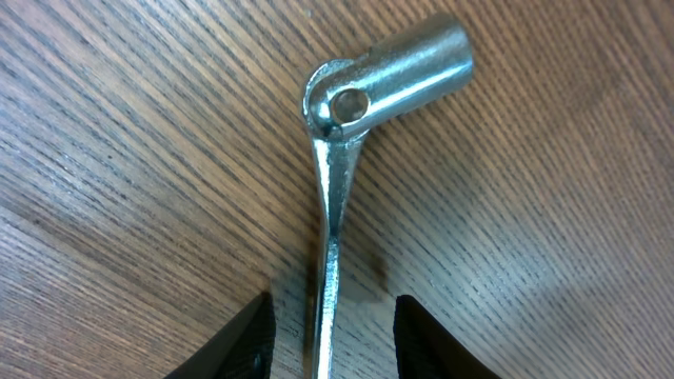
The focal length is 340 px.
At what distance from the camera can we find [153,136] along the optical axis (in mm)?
78

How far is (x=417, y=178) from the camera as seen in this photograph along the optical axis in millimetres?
92

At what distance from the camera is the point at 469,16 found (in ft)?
0.263

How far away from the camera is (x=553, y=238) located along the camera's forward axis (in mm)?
106

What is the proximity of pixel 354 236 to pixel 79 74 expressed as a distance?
7.4 cm

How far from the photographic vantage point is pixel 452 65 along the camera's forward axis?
0.073 meters

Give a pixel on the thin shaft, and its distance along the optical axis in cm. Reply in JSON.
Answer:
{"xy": [329, 337], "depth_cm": 10.0}

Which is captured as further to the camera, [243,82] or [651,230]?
[651,230]

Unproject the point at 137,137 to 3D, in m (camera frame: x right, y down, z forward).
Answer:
(-0.046, -0.012, 0.078)

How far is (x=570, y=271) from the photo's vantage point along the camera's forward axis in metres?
0.111

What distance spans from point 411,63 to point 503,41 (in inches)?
1.17

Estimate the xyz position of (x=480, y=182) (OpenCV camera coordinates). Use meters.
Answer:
(0.040, -0.002, 0.095)

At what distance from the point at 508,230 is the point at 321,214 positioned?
0.057m

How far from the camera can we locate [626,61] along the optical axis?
9.0 cm

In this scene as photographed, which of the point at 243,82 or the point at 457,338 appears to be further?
the point at 457,338

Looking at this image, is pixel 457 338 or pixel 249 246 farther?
pixel 457 338

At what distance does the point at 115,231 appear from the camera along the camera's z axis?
84 mm

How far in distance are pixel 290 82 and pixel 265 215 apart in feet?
0.111
